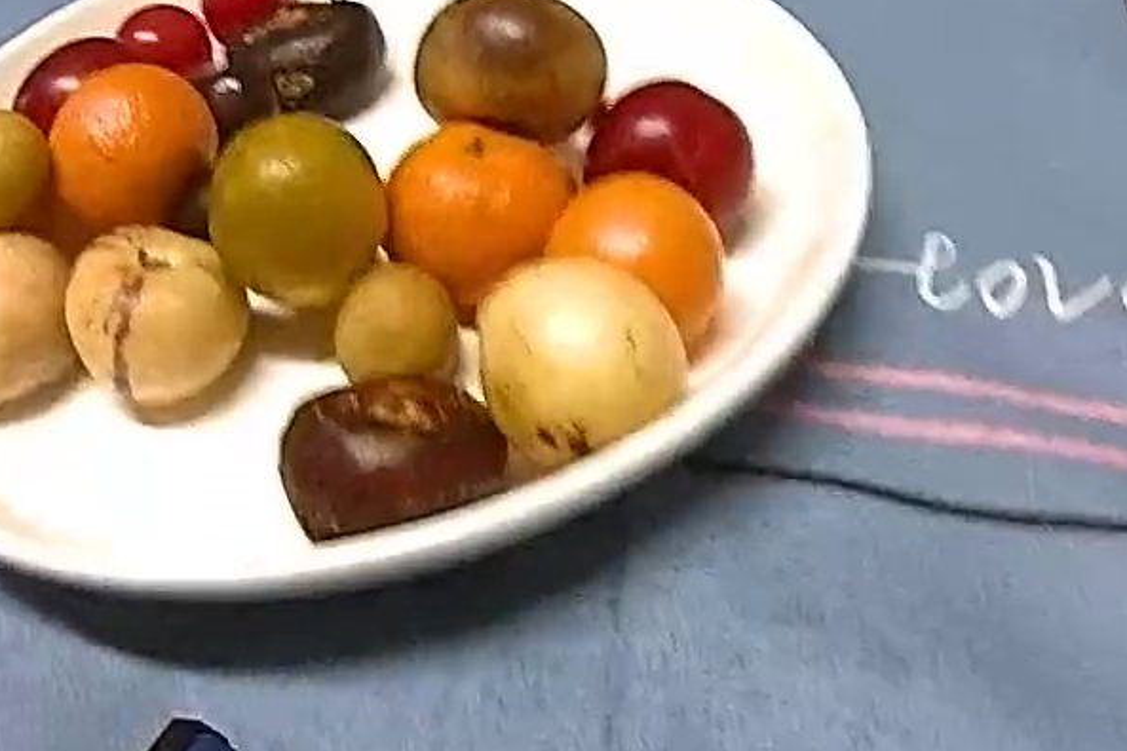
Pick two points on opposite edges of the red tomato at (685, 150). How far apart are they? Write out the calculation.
Actual span ~ 3.6 cm
Edges: (603, 116), (752, 179)
Span in pixels = sqrt((752 - 603)**2 + (179 - 116)**2) = 162 px
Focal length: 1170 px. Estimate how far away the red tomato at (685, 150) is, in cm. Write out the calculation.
Distance from the camera = focal length * actual span / span in pixels = 1170 * 3.6 / 162 = 26.0 cm
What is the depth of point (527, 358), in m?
0.201
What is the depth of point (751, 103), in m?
0.297
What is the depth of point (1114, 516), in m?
0.228
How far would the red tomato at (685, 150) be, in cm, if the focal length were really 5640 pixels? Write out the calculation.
Distance from the camera = focal length * actual span / span in pixels = 5640 * 3.6 / 162 = 125.3 cm
